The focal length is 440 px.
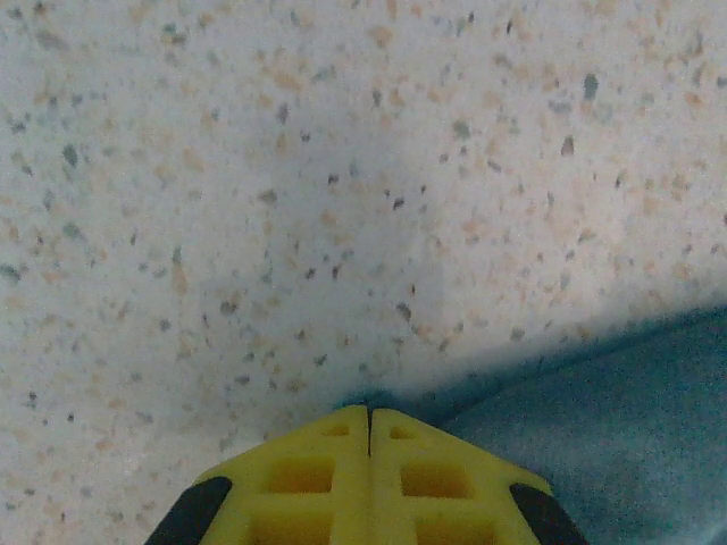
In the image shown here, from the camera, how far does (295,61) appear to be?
3.14 inches

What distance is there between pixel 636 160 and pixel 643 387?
48mm

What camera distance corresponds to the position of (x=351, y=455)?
7.1 cm

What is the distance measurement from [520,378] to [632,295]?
0.030 metres

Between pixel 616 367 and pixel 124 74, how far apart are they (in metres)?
0.114

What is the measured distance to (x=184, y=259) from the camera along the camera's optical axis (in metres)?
0.086

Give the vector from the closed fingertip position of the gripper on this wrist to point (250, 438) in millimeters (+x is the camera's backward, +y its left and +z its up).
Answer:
(-3, 26, -2)

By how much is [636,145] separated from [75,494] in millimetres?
139

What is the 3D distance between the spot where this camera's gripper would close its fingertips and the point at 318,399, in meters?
0.013

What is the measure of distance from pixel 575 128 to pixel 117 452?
11.6 cm

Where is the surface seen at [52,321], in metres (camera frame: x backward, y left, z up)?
(-0.087, 0.061, -0.010)

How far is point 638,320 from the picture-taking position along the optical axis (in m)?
0.098

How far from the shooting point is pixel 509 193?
0.291 ft

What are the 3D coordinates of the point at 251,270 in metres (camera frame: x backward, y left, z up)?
(-0.088, 0.022, 0.000)

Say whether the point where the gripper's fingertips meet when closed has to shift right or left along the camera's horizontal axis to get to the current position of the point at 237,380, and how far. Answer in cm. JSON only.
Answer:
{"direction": "left", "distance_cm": 2.8}

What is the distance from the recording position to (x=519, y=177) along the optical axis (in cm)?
8.8

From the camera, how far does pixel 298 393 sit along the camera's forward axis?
0.094 meters

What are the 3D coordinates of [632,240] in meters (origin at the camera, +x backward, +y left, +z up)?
(-0.093, -0.057, 0.007)

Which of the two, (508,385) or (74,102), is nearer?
(74,102)

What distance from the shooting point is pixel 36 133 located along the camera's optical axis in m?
0.079

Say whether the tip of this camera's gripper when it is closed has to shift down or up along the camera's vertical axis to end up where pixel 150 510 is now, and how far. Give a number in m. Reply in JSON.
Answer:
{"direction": "down", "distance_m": 0.019}

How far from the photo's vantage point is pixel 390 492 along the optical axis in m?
0.062
